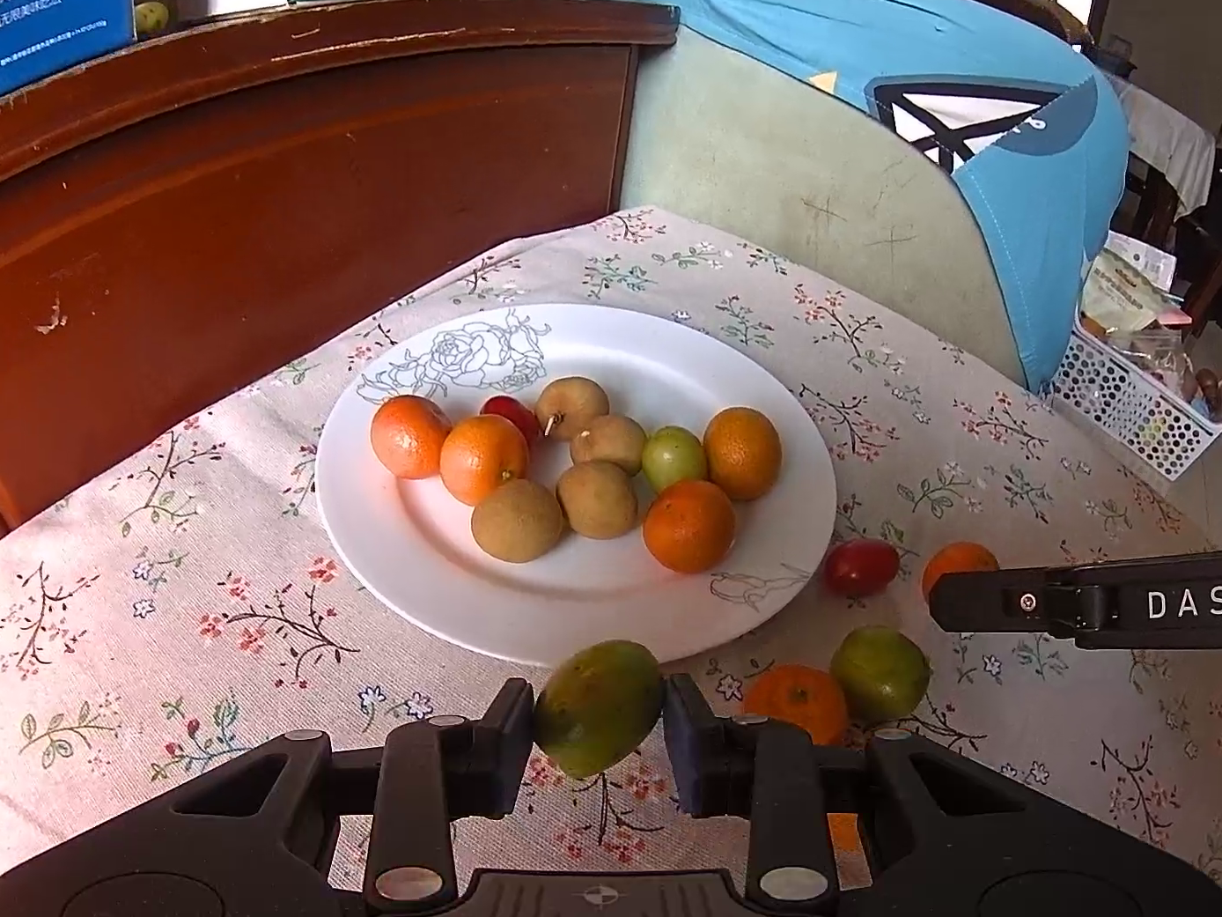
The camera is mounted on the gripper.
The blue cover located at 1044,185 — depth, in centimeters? about 26.2 centimeters
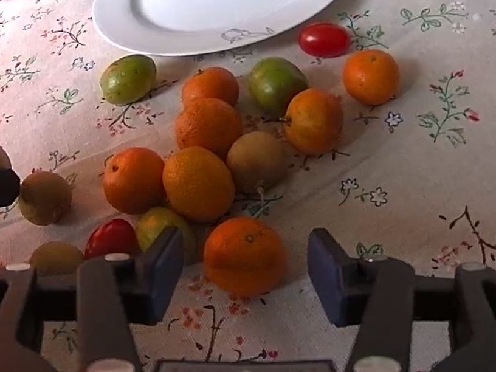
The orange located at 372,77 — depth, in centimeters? about 22.0 centimeters
